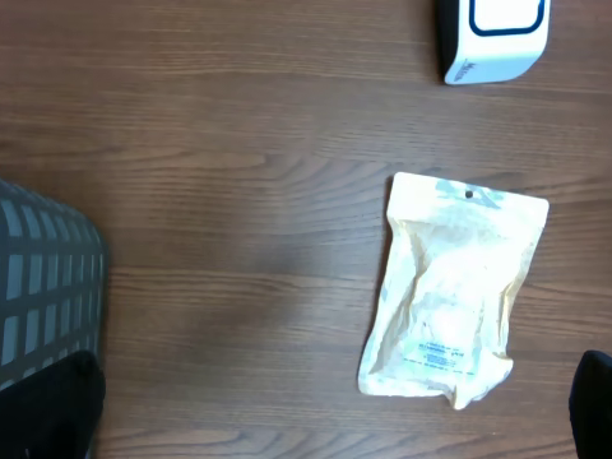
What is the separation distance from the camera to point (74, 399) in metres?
0.086

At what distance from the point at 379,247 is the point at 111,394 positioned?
1.020 feet

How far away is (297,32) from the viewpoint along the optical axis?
44.3 cm

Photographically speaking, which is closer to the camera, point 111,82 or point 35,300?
point 35,300

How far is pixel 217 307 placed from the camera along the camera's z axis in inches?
16.80

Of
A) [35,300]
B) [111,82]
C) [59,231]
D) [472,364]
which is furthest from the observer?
[111,82]

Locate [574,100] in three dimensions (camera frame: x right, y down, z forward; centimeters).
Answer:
(30.0, -14.5, 45.3)

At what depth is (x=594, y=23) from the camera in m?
0.458

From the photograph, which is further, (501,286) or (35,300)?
(501,286)

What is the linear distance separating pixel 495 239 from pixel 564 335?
14.2 centimetres

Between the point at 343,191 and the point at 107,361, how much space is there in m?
0.296

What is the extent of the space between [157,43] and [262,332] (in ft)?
1.052

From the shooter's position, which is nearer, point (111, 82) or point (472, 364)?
point (472, 364)

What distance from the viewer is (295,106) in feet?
1.442

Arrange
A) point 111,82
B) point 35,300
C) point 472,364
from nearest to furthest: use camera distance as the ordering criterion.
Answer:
point 35,300, point 472,364, point 111,82

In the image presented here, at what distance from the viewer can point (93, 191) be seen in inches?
16.78

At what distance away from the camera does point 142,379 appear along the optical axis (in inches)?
16.55

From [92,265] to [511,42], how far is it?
1.430 ft

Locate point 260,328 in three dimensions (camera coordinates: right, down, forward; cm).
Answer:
(-4.6, 10.2, 42.8)

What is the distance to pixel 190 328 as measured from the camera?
425mm

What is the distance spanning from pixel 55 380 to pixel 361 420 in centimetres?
40.1

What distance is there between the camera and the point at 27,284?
250 mm

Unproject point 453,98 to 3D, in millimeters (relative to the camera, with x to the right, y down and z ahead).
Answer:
(161, -142, 447)
